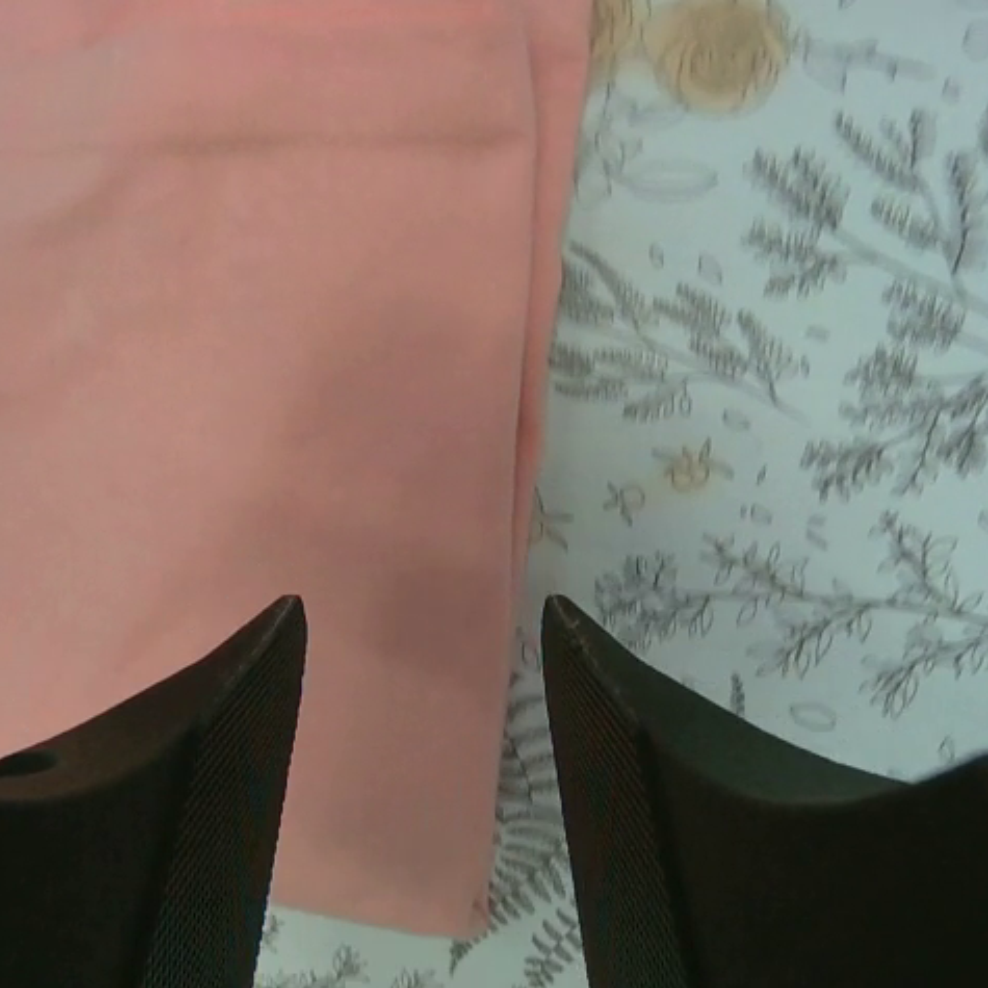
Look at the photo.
**Is the pink cloth at (x=159, y=296) positioned to the left or right of the gripper in this frame? Reply in plain English.**
I'm going with left.

**By how much should the gripper move forward to bring its tips level with the pink cloth at (x=159, y=296)? Reply in plain English.**
Looks like 92 millimeters.

